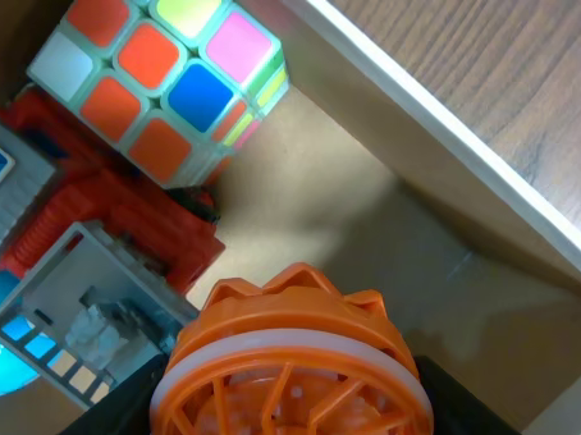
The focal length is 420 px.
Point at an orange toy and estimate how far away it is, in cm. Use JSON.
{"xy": [289, 384], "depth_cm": 7.1}
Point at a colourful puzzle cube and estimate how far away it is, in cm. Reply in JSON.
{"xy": [161, 69], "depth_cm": 12.1}
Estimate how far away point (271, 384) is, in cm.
7.1
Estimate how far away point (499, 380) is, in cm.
11.2
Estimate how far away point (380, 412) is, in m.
0.072
